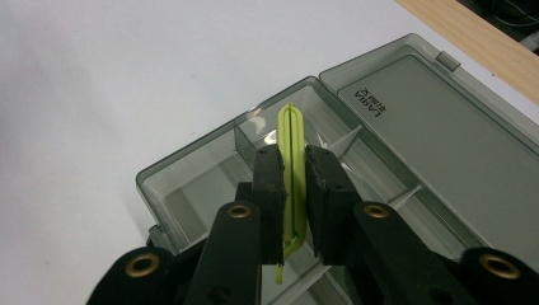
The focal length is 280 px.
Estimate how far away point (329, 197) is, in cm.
7.2
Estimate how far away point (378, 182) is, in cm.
19.5
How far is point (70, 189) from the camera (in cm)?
18.5
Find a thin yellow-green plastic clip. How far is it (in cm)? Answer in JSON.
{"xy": [290, 136], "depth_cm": 9.1}
